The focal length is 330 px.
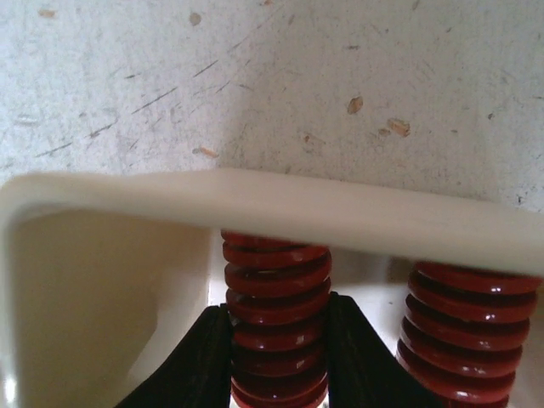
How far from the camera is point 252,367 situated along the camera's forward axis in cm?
8.7

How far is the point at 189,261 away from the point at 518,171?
0.105 meters

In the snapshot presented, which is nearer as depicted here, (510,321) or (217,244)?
(510,321)

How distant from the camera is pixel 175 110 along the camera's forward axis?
104 millimetres

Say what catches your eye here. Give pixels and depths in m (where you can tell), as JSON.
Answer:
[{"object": "red spring", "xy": [276, 285], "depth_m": 0.083}, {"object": "cream tray", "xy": [255, 208]}]

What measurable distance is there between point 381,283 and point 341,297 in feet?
0.086

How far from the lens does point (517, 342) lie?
0.079 metres

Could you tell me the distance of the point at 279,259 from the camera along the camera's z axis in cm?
8.3

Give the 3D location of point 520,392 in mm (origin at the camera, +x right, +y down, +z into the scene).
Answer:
(85, 64, 111)

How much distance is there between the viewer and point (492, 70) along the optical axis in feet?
0.301

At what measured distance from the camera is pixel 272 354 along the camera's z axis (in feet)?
0.282

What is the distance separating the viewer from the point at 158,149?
107 millimetres

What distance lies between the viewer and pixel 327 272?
0.295 feet

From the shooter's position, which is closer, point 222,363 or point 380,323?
point 222,363

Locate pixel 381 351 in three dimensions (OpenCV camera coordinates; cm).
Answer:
(2.1, 2.8, 6.1)

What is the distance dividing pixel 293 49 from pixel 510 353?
0.320ft
